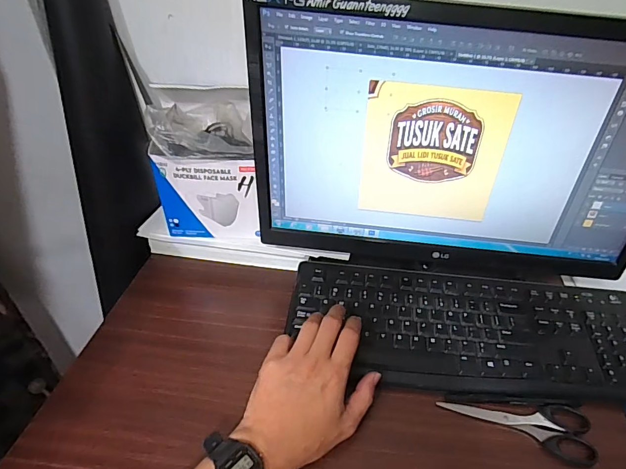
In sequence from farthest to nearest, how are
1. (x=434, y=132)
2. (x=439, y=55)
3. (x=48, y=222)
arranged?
(x=48, y=222), (x=434, y=132), (x=439, y=55)

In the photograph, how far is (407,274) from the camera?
506 mm

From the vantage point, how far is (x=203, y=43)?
478mm

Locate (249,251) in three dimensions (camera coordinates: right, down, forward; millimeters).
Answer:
(-85, 23, 552)

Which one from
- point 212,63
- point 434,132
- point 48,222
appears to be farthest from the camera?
point 48,222

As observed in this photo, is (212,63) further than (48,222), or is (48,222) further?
(48,222)

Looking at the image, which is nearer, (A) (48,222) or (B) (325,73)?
(B) (325,73)

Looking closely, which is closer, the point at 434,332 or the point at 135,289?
the point at 434,332

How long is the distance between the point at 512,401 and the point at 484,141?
27.8cm

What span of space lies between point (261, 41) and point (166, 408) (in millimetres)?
363

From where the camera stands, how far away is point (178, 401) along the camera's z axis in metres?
0.41

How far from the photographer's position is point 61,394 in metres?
0.41

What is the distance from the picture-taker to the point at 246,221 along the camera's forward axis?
1.698ft

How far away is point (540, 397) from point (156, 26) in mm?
598

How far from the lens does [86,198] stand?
53.8 cm

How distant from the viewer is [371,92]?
0.37 m

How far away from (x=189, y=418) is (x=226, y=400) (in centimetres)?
3.6

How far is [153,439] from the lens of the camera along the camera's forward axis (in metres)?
0.39

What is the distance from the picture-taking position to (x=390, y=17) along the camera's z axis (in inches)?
12.79

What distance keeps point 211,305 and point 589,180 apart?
1.514 ft

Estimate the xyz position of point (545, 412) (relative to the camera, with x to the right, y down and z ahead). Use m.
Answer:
(0.246, 0.188, 0.391)

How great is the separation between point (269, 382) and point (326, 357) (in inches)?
2.16

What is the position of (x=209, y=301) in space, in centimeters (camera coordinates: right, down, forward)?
(-13.1, 8.6, 52.1)
